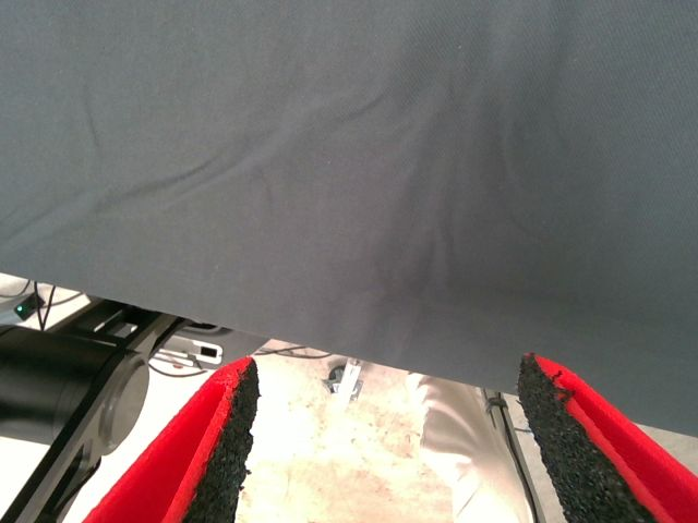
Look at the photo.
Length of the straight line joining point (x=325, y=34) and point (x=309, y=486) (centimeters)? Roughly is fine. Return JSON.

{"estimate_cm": 217}

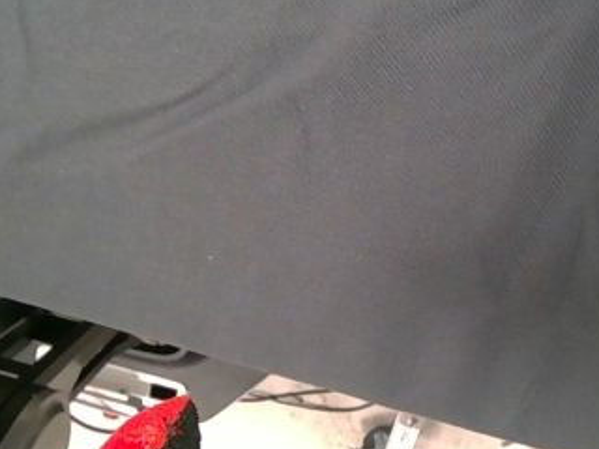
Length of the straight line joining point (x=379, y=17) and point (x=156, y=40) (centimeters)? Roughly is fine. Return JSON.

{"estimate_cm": 6}

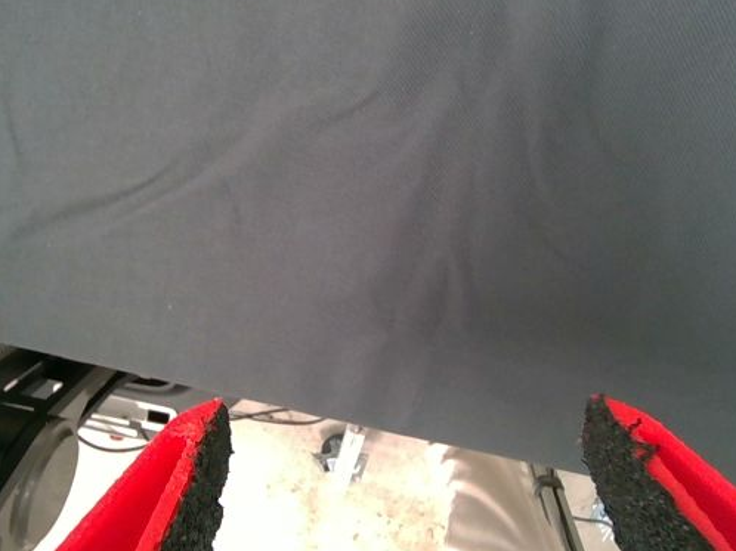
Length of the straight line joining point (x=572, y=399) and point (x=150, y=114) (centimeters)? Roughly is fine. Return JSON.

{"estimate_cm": 20}

